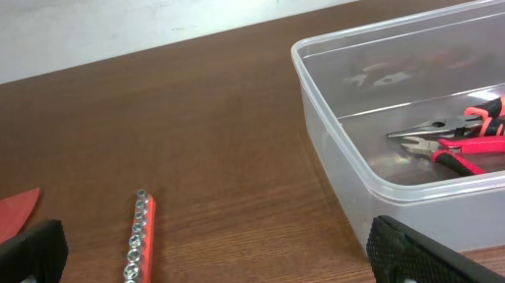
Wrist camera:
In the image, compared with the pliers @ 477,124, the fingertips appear lower.
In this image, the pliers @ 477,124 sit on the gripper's right.
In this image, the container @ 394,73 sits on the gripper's right.
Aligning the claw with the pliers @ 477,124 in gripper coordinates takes 235 millimeters right and 56 millimeters down.
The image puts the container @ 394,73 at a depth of 321 millimeters.
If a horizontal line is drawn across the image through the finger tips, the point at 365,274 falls below it.
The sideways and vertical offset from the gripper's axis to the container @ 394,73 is 177 millimeters right and 25 millimeters down.
